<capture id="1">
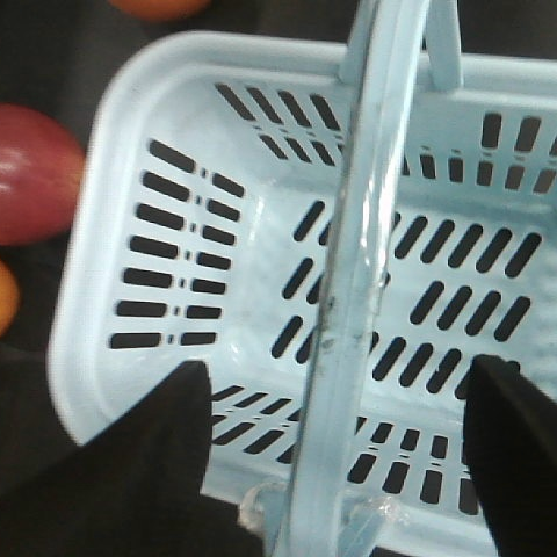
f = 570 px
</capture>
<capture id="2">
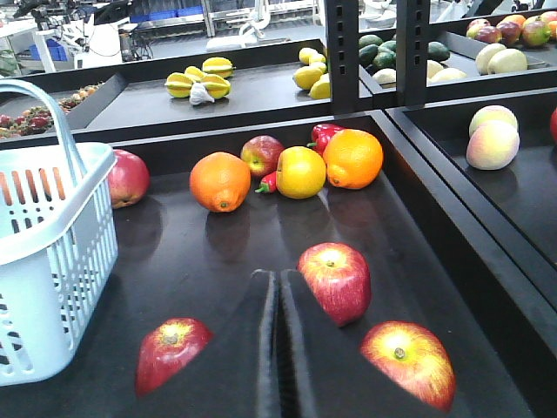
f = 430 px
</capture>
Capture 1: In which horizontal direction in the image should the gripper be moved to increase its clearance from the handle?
left

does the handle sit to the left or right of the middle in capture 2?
left

